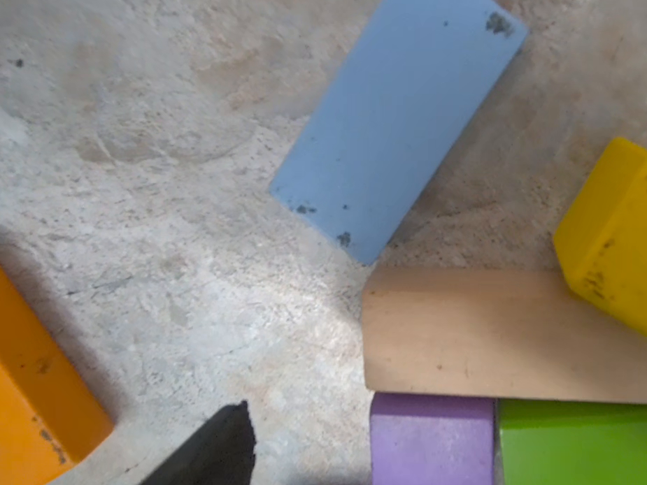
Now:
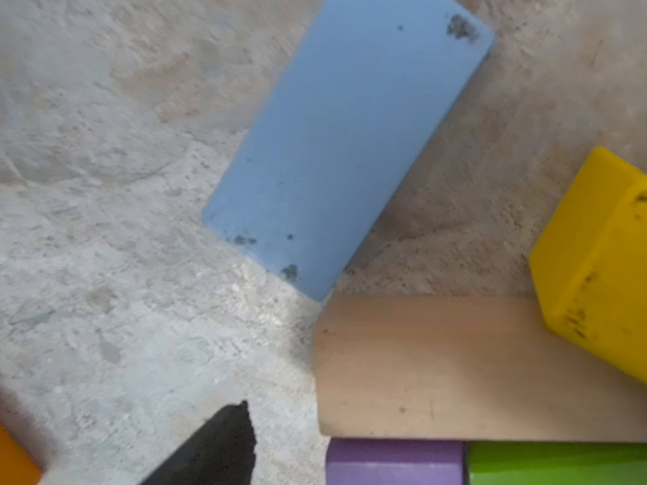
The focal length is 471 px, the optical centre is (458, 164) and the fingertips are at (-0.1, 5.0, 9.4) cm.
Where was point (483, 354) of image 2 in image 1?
[512, 317]
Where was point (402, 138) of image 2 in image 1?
[445, 121]
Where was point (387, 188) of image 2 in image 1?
[428, 169]
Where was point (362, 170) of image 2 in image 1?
[409, 149]
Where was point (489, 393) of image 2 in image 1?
[518, 354]
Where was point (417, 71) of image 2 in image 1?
[458, 64]
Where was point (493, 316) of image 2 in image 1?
[521, 285]
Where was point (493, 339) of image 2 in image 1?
[522, 303]
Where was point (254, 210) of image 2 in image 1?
[314, 183]
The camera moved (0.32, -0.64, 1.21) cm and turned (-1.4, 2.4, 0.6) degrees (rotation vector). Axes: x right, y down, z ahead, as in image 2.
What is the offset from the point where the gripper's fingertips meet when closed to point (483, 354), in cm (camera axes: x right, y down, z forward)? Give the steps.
Match in image 1: (512, 317)
Lens distortion: small
With the camera's turn undone = (512, 317) rotated by (1.4, -2.4, -0.6) degrees = (493, 303)
Shift in y = 303 - 354 = -51 px
Pixels from centre = 303 - 164 = 139 px
Depth = (focal length · move down - pixels from centre · move ahead) / shift = (471 · (-0.64) - 139 · 1.21) / (-51) = (-301.44 - 168.19) / (-51) = -469.63 / (-51) = 9.2 cm
Right of the camera ≈ 0.5 cm
Down from the camera ≈ 3.5 cm
Offset = (right, down, depth) - fingertips = (0.5, 3.5, 9.2) - (-0.1, 5.0, 9.4) = (0.6, -1.5, -0.2) cm
Between the fingers? maybe
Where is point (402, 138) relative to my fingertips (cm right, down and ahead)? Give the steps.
Match in image 1: (445, 121)
Lens distortion: small
With the camera's turn undone = (445, 121) rotated by (1.4, -2.4, -0.6) degrees = (425, 110)
Shift in y = 110 - 138 = -28 px
Pixels from centre = 110 - 164 = -54 px
Depth = (focal length · move down - pixels from centre · move ahead) / shift = (471 · (-0.64) - (-54) · 1.21) / (-28) = (-301.44 - (-65.34)) / (-28) = -236.1 / (-28) = 8.4 cm
Right of the camera = (x - centre x) · depth / focal length = (402 - 458) · 8.4 / 471 = -1.0 cm
Down from the camera = (y - centre y) · depth / focal length = (138 - 164) · 8.4 / 471 = -0.5 cm
Offset = (right, down, depth) - fingertips = (-1.0, -0.5, 8.4) - (-0.1, 5.0, 9.4) = (-0.9, -5.5, -1.0) cm
Between the fingers? no
